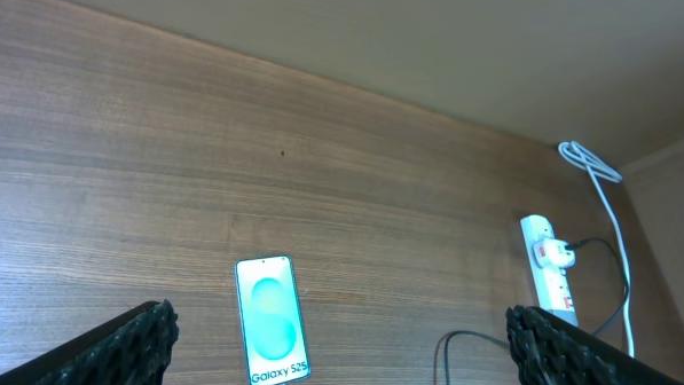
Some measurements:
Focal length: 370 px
<question>Is the spot at pixel (414, 245) more in the foreground than the spot at pixel (195, 355)? Return JSON.</question>
<answer>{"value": false}</answer>
<question>If I'm looking through this camera, how far away is the spot at pixel (32, 160) in inches? Return JSON.</question>
<answer>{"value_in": 16.4}</answer>
<question>Let me know the depth of the spot at pixel (462, 262). Report lengths in inches. Return JSON.</question>
<answer>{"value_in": 23.7}</answer>
<question>Of the spot at pixel (127, 380) and the spot at pixel (432, 347), which is a longer way from the camera? Return JSON.</question>
<answer>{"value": "spot at pixel (432, 347)"}</answer>
<question>Let me check the distance from the spot at pixel (32, 160) to the spot at pixel (240, 61). Report lengths in inches. Return JSON.</question>
<answer>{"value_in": 12.2}</answer>
<question>How far would I have to move to get from the spot at pixel (462, 262) to the spot at pixel (414, 245) in a straight line in inches? Return JSON.</question>
<answer>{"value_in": 3.7}</answer>
<question>Tell me the distance between the spot at pixel (432, 347) and the spot at pixel (127, 380). Report lengths in inches. Return JSON.</question>
<answer>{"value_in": 19.6}</answer>
<question>How much distance separates the camera from the spot at pixel (240, 61) in inches? Return JSON.</question>
<answer>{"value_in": 23.5}</answer>
